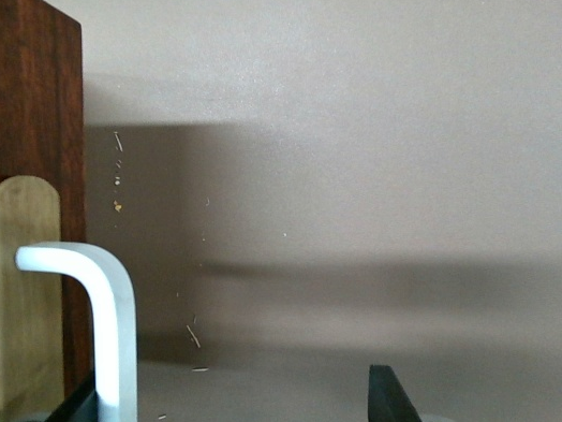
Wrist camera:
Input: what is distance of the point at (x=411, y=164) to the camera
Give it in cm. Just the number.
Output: 25.3
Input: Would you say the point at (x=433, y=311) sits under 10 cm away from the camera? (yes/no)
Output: no
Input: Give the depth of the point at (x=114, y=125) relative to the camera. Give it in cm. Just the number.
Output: 27.7
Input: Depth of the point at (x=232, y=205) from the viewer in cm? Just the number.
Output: 27.1
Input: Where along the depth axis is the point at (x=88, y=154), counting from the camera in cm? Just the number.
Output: 28.2
